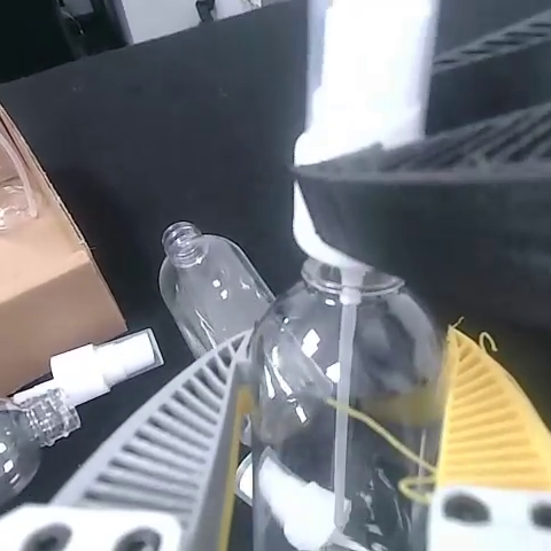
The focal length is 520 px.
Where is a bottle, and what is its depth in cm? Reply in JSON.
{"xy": [215, 293], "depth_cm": 26.4}
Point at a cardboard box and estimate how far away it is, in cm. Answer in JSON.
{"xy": [46, 303], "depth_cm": 21.7}
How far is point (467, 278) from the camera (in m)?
0.075
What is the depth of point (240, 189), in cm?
34.0
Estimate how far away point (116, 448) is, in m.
0.087
